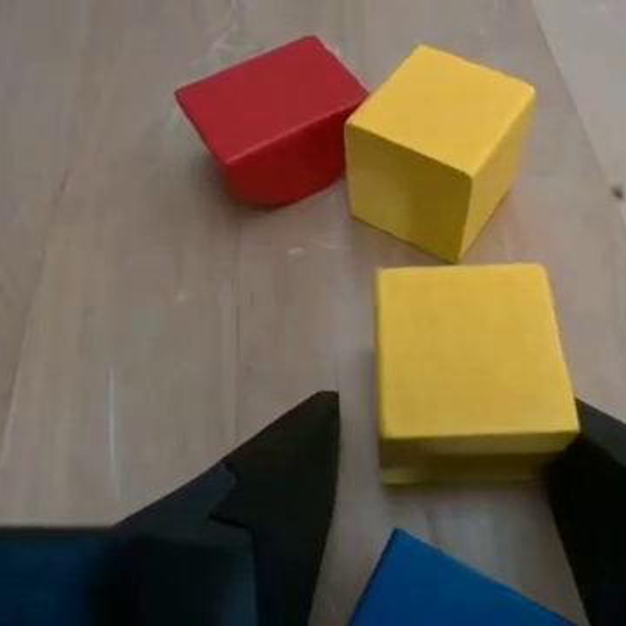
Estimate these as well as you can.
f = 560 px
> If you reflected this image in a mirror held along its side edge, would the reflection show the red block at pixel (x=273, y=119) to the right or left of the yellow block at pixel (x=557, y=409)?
Right.
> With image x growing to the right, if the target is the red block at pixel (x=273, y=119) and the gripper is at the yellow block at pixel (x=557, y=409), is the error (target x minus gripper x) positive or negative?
Negative.
